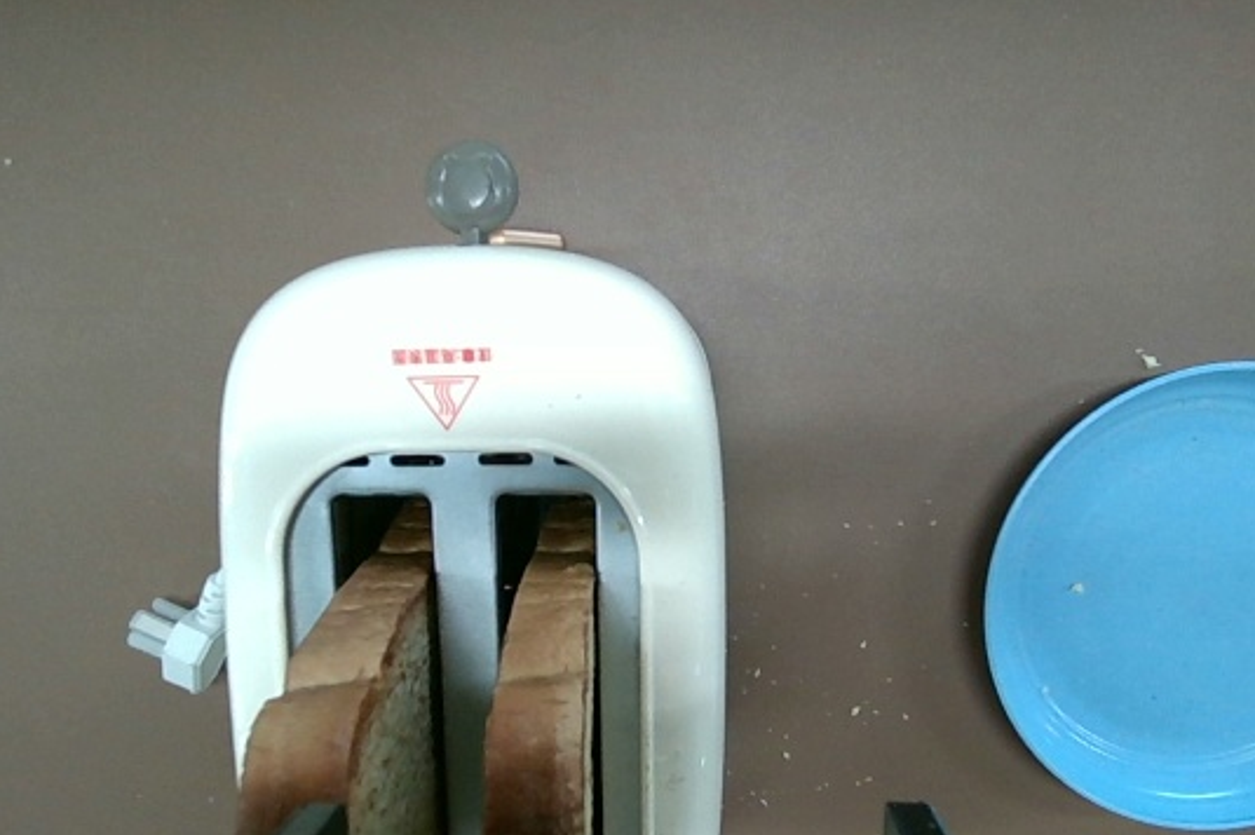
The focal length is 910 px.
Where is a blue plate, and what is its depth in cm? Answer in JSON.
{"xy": [1202, 585], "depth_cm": 38.8}
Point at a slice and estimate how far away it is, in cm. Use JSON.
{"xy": [536, 831], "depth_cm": 16.1}
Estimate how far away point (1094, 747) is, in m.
0.394
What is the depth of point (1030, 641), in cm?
39.0
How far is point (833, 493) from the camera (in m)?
0.387
